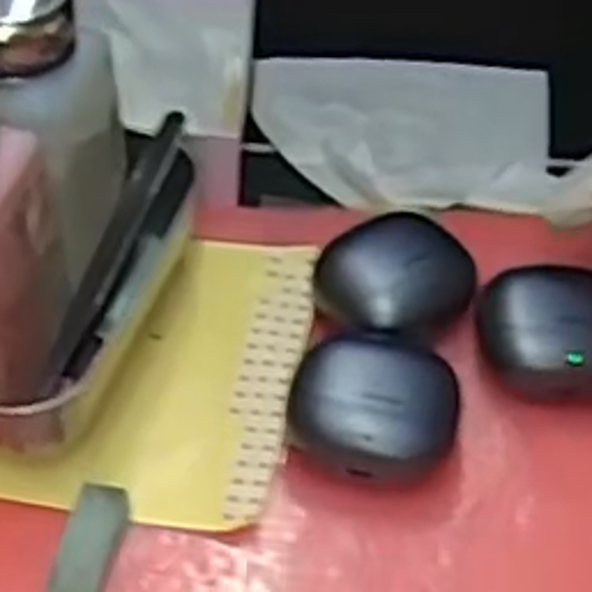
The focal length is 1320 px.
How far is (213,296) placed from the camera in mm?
486

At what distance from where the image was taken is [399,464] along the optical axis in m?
0.423

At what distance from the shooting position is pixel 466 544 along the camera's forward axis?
0.423 m

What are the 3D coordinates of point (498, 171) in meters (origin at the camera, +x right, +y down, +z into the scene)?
(0.084, -0.052, 0.546)

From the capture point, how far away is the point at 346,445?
42.0 cm

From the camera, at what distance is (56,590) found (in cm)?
39.1

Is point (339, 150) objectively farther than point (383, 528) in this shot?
Yes

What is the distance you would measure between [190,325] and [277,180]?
0.096 metres

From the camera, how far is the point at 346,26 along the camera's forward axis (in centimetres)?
60.8

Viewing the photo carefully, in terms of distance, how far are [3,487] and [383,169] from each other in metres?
0.197

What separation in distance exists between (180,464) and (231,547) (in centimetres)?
4.0

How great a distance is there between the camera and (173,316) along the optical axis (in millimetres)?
479

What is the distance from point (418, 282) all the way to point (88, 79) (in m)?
0.131

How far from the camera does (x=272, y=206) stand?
1.674 ft

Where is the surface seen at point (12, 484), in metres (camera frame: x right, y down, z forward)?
(-0.090, 0.060, 0.428)

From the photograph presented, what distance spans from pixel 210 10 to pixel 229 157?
0.099 metres

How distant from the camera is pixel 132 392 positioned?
462 millimetres

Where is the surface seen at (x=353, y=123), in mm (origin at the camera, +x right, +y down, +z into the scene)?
(24, -72, 552)

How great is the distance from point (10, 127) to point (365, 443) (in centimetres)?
14.6
